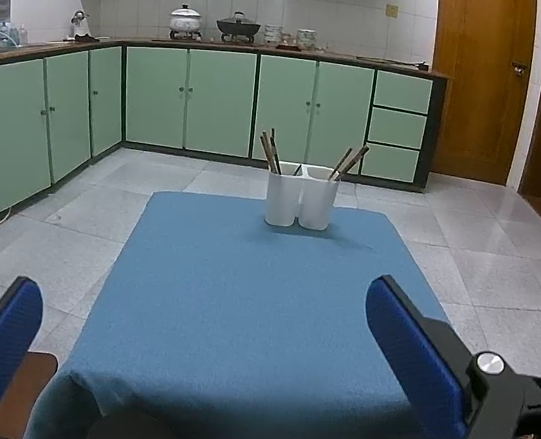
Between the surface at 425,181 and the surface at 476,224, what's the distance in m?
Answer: 0.47 m
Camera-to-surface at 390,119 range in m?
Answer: 2.35 m
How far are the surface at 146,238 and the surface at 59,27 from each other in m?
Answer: 2.45 m
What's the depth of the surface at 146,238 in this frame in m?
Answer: 0.75 m
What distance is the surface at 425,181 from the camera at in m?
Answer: 2.49 m
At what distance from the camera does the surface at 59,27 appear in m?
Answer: 2.31 m
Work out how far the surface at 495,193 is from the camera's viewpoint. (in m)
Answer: 2.75 m
